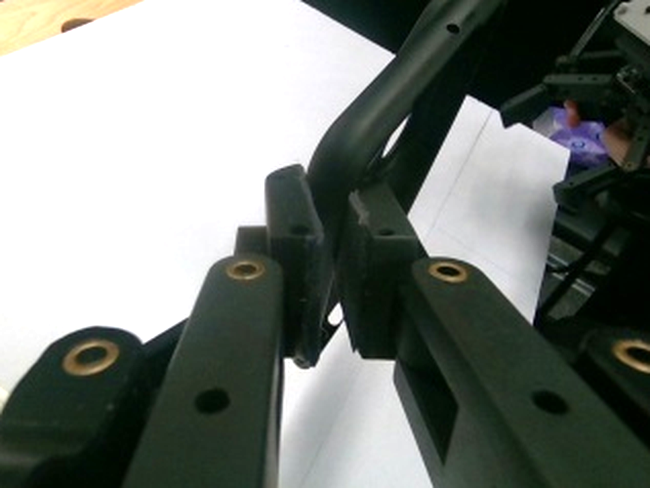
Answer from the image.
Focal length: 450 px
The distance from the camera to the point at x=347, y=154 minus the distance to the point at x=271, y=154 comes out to -29.8 cm.
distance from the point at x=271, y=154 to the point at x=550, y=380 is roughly 36.3 cm
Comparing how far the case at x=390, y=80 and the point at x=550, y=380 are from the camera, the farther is the case at x=390, y=80.
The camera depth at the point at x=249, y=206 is 35.7 cm.
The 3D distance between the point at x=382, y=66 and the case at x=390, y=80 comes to 49.0 cm.
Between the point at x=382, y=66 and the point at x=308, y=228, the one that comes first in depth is the point at x=308, y=228.
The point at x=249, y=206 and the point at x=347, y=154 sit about 26.3 cm from each other.
